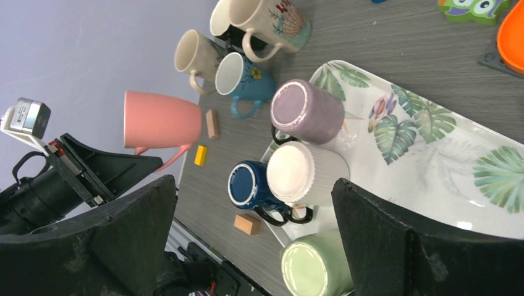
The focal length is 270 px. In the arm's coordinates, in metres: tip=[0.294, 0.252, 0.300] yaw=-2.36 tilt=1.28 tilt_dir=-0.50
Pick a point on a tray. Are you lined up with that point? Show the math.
Tray: at (430, 160)
Spot straight below the gripper: (407, 209)
Gap right in the picture ~ 0.037 m
Gap up in the picture ~ 0.058 m
Picture right, in the arm's axes = (cos(yaw), sin(yaw)) = (cos(-2.36), sin(-2.36)) = (-0.710, -0.704)
Picture up, in the arm's axes = (-sin(yaw), cos(yaw)) = (0.704, -0.710)
Move = gap right * picture right + gap up * picture up = 0.037 * (-0.710, -0.704) + 0.058 * (0.704, -0.710) = (0.015, -0.067) m
Target = tip + move = (0.294, 0.252) + (0.015, -0.067) = (0.309, 0.185) m
Length of the move = sqrt(0.015**2 + (-0.067)**2) = 0.069 m
Lined up (within 0.02 m)? 0.069 >= 0.02, so no
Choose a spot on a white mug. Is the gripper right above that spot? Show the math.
White mug: at (272, 21)
Spot straight below the gripper: (407, 209)
Gap right in the picture ~ -0.131 m
Gap up in the picture ~ 0.309 m
Picture right, in the arm's axes = (cos(yaw), sin(yaw)) = (cos(-2.36), sin(-2.36)) = (-0.710, -0.704)
Picture up, in the arm's axes = (-sin(yaw), cos(yaw)) = (0.704, -0.710)
Move = gap right * picture right + gap up * picture up = -0.131 * (-0.710, -0.704) + 0.309 * (0.704, -0.710) = (0.311, -0.127) m
Target = tip + move = (0.294, 0.252) + (0.311, -0.127) = (0.605, 0.125) m
Length of the move = sqrt(0.311**2 + (-0.127)**2) = 0.336 m
Lined up (within 0.02 m)? 0.336 >= 0.02, so no
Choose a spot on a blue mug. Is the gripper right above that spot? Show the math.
Blue mug: at (245, 82)
Spot straight below the gripper: (407, 209)
Gap right in the picture ~ -0.209 m
Gap up in the picture ~ 0.230 m
Picture right, in the arm's axes = (cos(yaw), sin(yaw)) = (cos(-2.36), sin(-2.36)) = (-0.710, -0.704)
Picture up, in the arm's axes = (-sin(yaw), cos(yaw)) = (0.704, -0.710)
Move = gap right * picture right + gap up * picture up = -0.209 * (-0.710, -0.704) + 0.230 * (0.704, -0.710) = (0.310, -0.016) m
Target = tip + move = (0.294, 0.252) + (0.310, -0.016) = (0.604, 0.236) m
Length of the move = sqrt(0.310**2 + (-0.016)**2) = 0.310 m
Lined up (within 0.02 m)? 0.310 >= 0.02, so no
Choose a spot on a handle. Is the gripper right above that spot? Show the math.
Handle: at (246, 40)
Spot straight below the gripper: (407, 209)
Gap right in the picture ~ -0.169 m
Gap up in the picture ~ 0.279 m
Picture right, in the arm's axes = (cos(yaw), sin(yaw)) = (cos(-2.36), sin(-2.36)) = (-0.710, -0.704)
Picture up, in the arm's axes = (-sin(yaw), cos(yaw)) = (0.704, -0.710)
Move = gap right * picture right + gap up * picture up = -0.169 * (-0.710, -0.704) + 0.279 * (0.704, -0.710) = (0.316, -0.079) m
Target = tip + move = (0.294, 0.252) + (0.316, -0.079) = (0.610, 0.173) m
Length of the move = sqrt(0.316**2 + (-0.079)**2) = 0.326 m
Lined up (within 0.02 m)? 0.326 >= 0.02, so no
